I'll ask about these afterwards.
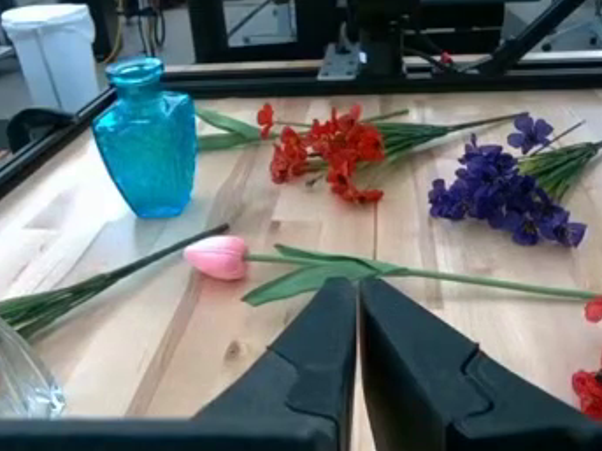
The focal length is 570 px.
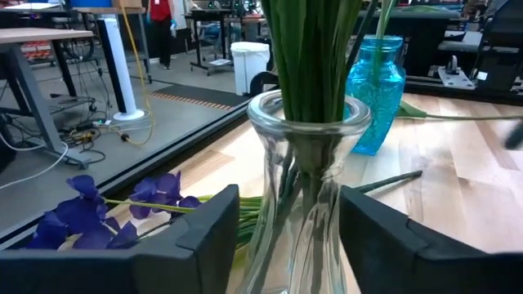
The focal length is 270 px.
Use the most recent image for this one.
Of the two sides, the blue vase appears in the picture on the right.
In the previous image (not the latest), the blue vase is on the left.
